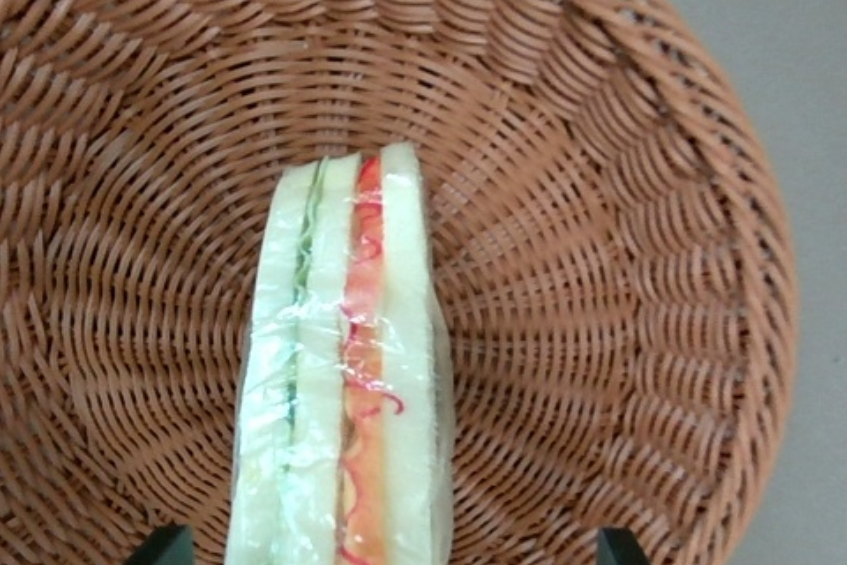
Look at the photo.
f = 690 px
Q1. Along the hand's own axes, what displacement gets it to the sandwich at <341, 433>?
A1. left 15 millimetres, up 22 millimetres, forward 11 millimetres

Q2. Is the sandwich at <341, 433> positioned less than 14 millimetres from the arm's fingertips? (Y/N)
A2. N

